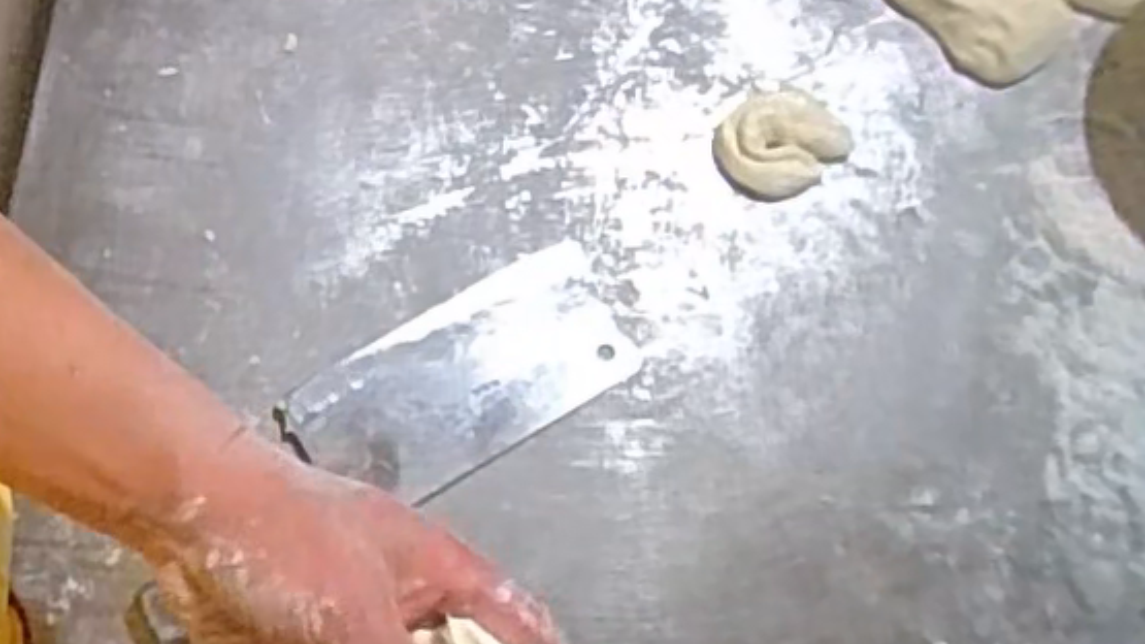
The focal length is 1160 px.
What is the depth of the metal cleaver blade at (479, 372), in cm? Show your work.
Edges: (297, 455), (594, 280)
Actual span ≈ 17.4 cm
Apparent span = √((594 − 297)² + (455 − 280)²) = 345 px
Distance from the camera = focal length × actual span / apparent span = 1160 × 17.4 / 345 = 58.5 cm
